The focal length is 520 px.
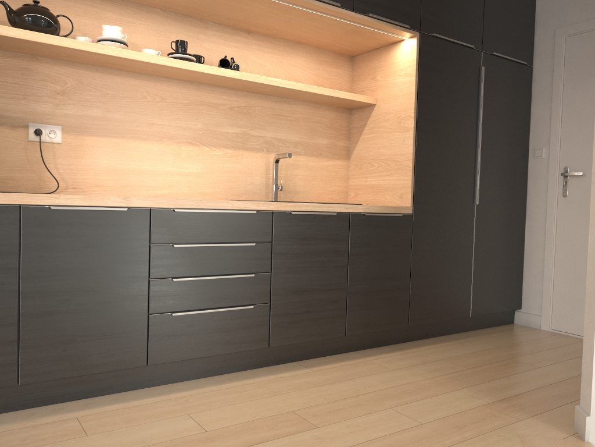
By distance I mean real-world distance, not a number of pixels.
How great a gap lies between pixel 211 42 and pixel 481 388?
2343 millimetres

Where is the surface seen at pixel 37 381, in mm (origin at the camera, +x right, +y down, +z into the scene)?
(-1013, 614, 2007)

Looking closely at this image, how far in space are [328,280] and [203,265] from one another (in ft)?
2.43

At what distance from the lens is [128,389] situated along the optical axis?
2260 millimetres

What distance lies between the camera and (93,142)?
264cm

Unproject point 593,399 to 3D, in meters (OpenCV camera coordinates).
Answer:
(1.09, 0.64, 1.89)

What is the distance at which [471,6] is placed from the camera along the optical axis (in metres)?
3.36

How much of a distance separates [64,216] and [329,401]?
4.36ft

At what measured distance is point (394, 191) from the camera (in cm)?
324

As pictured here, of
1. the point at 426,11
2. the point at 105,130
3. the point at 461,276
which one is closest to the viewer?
the point at 105,130

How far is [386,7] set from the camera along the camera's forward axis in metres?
2.94

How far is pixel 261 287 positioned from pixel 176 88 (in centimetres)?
122

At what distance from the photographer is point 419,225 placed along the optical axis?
3.18 meters

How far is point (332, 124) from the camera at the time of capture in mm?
3507

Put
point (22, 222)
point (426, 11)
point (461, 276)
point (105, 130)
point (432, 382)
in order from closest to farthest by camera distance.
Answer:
point (22, 222), point (432, 382), point (105, 130), point (426, 11), point (461, 276)

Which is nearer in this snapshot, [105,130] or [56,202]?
[56,202]

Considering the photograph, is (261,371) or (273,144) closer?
(261,371)

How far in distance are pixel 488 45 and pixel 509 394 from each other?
229cm

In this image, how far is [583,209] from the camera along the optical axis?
11.4 feet

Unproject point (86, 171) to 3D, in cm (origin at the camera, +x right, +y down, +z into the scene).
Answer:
(-108, -26, 263)

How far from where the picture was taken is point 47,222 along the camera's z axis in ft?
6.57

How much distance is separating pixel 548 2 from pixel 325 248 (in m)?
2.55

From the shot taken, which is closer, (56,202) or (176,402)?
(56,202)
